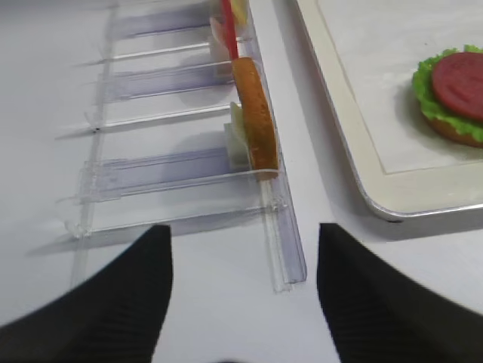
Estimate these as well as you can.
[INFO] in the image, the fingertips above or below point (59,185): below
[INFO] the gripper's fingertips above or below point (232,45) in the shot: below
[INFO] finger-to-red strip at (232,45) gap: 27cm
